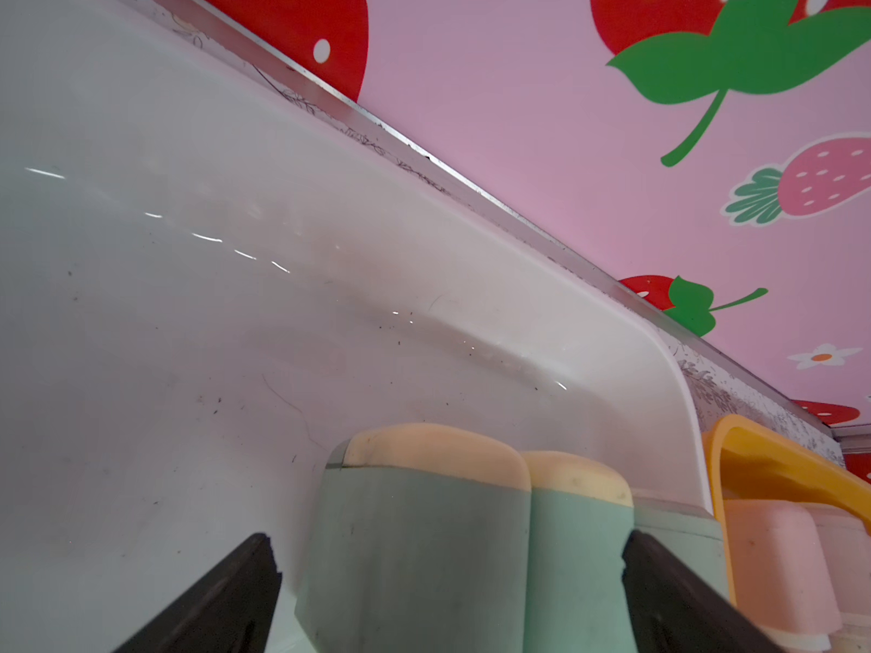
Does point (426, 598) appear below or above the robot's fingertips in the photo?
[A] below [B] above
A
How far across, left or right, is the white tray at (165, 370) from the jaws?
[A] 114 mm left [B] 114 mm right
A
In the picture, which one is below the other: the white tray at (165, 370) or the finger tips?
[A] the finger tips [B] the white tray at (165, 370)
A
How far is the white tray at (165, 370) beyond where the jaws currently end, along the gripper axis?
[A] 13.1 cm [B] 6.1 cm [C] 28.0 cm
B
